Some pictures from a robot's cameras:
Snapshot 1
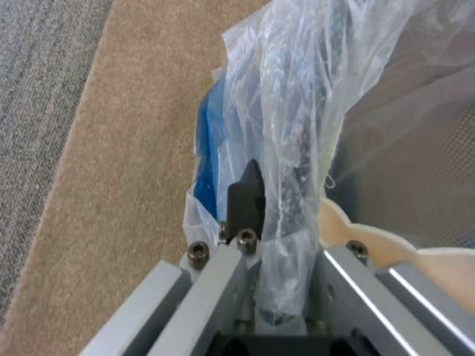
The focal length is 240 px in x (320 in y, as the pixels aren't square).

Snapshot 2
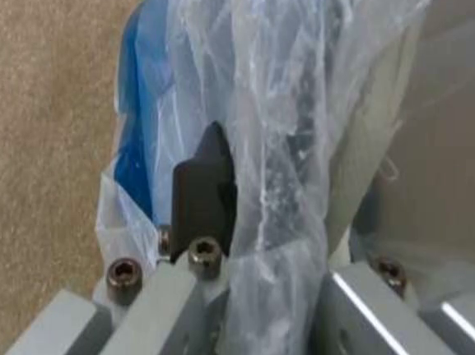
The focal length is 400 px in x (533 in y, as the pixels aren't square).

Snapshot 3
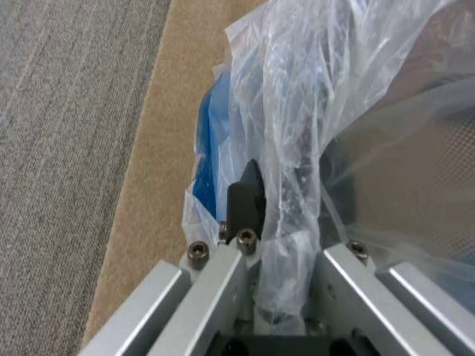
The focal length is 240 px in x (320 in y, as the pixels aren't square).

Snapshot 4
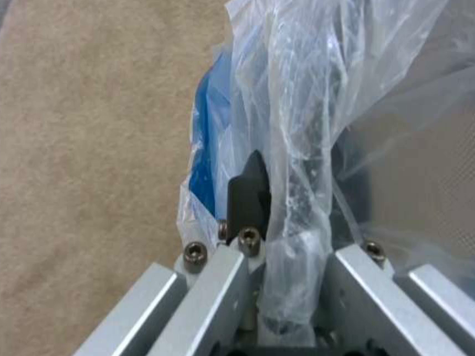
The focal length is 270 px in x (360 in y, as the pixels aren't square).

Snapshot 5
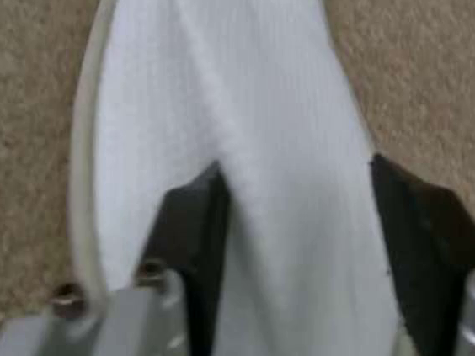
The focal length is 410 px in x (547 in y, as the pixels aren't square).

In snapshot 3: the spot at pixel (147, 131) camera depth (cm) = 43.7
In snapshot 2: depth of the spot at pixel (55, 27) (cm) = 38.8
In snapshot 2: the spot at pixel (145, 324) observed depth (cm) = 7.6
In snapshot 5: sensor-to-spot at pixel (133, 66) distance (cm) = 14.9
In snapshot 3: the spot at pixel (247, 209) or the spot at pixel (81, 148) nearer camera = spot at pixel (247, 209)
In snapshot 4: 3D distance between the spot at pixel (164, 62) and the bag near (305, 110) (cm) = 44.3
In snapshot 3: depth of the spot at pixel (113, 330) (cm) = 6.3
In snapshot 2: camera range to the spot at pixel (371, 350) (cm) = 8.2
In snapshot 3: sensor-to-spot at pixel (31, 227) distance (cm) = 39.0
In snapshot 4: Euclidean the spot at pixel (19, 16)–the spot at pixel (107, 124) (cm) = 27.2
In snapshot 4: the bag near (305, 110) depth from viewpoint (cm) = 9.9
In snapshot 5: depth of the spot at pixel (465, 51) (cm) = 22.9
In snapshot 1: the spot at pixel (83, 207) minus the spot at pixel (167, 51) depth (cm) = -8.0
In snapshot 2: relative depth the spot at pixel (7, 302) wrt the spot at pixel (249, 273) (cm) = 21.6
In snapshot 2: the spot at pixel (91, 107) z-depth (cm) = 37.5
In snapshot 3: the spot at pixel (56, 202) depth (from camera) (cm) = 40.2
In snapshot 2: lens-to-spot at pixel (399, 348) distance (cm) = 7.5
